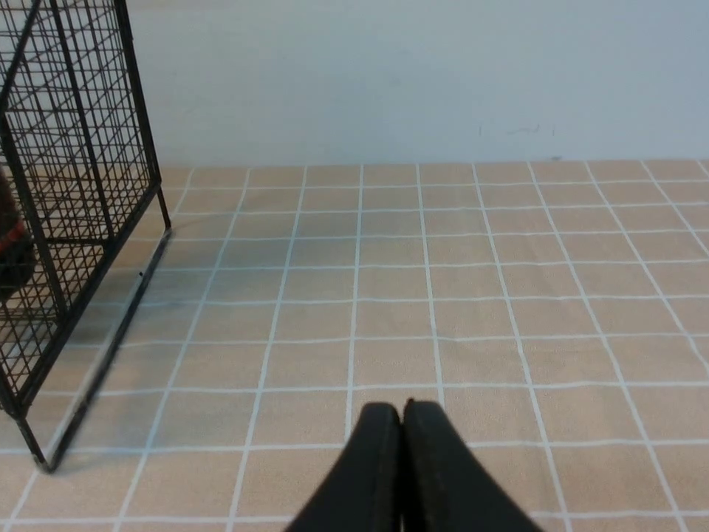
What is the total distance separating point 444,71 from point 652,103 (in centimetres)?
18.1

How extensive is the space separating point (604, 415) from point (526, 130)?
30.7 centimetres

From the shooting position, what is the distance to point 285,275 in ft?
1.55

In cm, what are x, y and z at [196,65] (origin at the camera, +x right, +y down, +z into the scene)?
(-12.9, -16.4, 55.8)

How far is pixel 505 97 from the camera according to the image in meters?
0.57

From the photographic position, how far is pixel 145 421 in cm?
36.6

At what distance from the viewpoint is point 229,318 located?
1.429 feet

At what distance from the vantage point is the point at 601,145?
0.59m

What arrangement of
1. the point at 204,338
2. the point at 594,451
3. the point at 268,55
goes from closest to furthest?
1. the point at 594,451
2. the point at 204,338
3. the point at 268,55

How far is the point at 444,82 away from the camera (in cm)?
56.1

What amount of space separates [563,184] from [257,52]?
274 mm

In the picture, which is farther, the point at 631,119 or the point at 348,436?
the point at 631,119

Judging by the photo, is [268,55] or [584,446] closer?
[584,446]

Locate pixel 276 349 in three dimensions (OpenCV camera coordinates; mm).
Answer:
(-47, 51, 408)

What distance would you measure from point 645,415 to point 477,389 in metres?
0.09

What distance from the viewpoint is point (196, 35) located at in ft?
1.78

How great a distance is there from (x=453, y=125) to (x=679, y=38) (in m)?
0.19

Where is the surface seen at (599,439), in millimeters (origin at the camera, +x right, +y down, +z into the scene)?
(126, 89, 339)

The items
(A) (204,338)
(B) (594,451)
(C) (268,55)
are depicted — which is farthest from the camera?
(C) (268,55)

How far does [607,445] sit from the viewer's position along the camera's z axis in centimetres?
33.6

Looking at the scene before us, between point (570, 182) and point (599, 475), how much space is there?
0.30 metres

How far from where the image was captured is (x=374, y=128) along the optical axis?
0.59 metres
